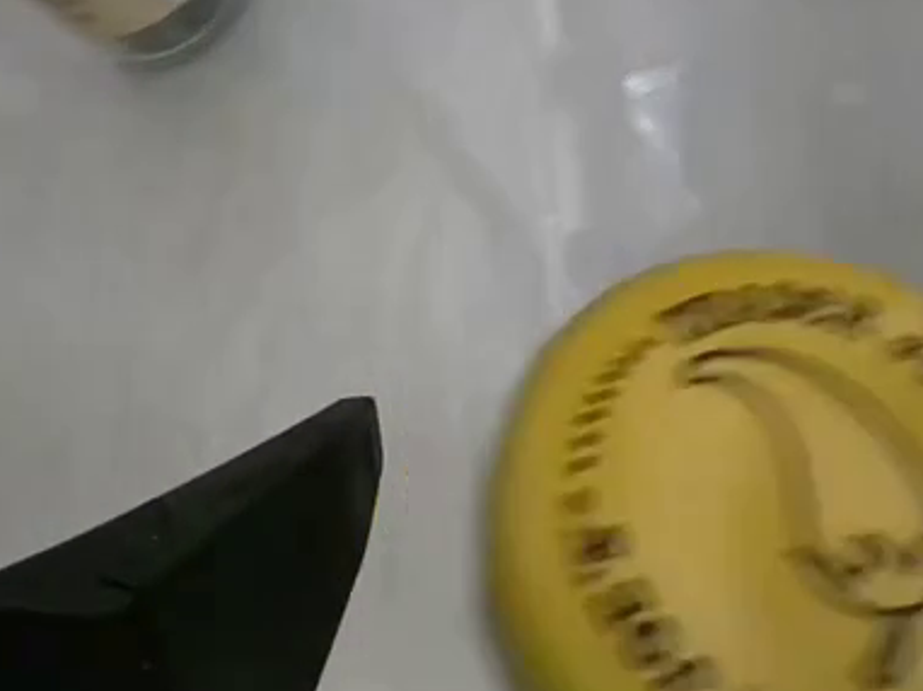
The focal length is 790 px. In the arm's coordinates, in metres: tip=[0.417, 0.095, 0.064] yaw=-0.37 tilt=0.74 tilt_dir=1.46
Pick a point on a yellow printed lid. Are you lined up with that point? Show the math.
Yellow printed lid: at (800, 525)
Going straight down, the gripper lands at: (656, 427)
Offset right in the image ≈ 0.017 m
Offset up in the image ≈ -0.016 m
Image right, in the arm's axes = (cos(yaw), sin(yaw)) = (cos(-0.37), sin(-0.37)) = (0.932, -0.362)
Image up, in the arm's axes = (-sin(yaw), cos(yaw)) = (0.362, 0.932)
Move = offset right × image right + offset up × image up = 0.017 × (0.932, -0.362) + (-0.016) × (0.362, 0.932) = (0.010, -0.021) m
Target = tip + move = (0.417, 0.095) + (0.010, -0.021) = (0.427, 0.074) m
Distance to move = √(0.010² + (-0.021)²) = 0.023 m
Lined up (within 0.02 m)? 0.023 ≥ 0.02, so no
